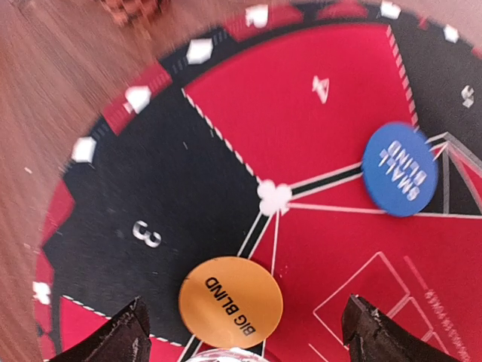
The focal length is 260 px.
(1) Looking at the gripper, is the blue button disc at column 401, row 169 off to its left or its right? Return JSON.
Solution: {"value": "right"}
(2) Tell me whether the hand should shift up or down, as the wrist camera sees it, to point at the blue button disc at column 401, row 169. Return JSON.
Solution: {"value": "up"}
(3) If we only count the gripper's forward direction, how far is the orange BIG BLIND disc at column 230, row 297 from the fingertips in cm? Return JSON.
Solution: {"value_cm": 1.6}
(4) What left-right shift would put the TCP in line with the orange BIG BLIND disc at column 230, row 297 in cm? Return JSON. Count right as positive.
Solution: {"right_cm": -0.8}
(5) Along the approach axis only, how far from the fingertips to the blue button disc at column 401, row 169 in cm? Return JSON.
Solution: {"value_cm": 4.5}
